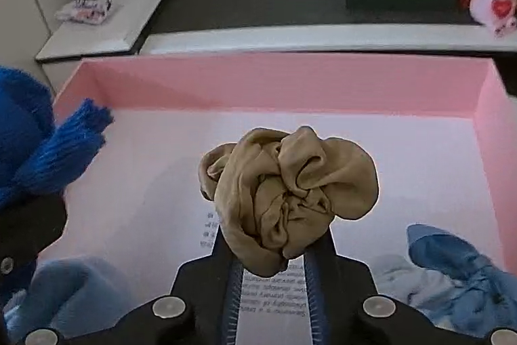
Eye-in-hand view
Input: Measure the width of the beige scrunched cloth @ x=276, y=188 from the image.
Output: Something like 3.9 centimetres.
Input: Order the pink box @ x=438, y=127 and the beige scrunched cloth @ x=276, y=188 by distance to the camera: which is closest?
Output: Pretty sure it's the beige scrunched cloth.
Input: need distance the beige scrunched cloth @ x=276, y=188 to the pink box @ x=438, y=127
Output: My estimate is 19.2 centimetres.
